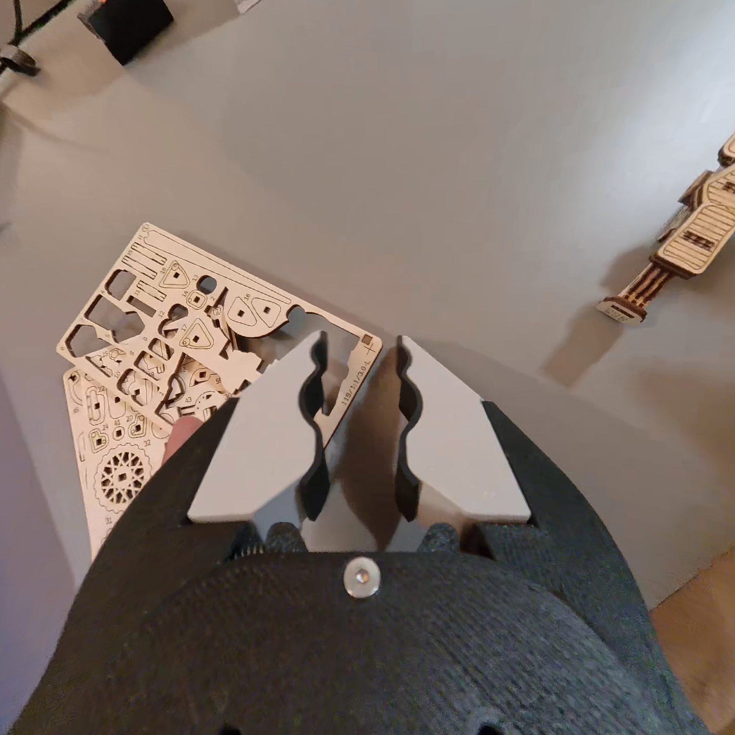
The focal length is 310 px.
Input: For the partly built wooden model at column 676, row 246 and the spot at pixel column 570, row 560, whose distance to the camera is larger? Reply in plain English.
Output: The partly built wooden model at column 676, row 246 is the farther one.
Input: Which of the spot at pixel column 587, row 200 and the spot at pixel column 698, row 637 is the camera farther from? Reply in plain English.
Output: The spot at pixel column 587, row 200 is further away.
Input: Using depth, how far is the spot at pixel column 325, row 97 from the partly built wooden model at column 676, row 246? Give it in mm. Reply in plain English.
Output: Approximately 211 millimeters.
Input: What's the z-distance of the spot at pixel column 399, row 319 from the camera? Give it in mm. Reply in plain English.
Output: The camera is 160 millimeters from the spot at pixel column 399, row 319.
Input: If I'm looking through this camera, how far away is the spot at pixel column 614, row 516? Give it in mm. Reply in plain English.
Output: Its depth is about 125 millimeters.
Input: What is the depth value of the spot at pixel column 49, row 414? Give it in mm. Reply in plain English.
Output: Looks like 184 millimeters.
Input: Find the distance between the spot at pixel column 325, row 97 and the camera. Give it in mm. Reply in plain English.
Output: Its depth is about 200 millimeters.
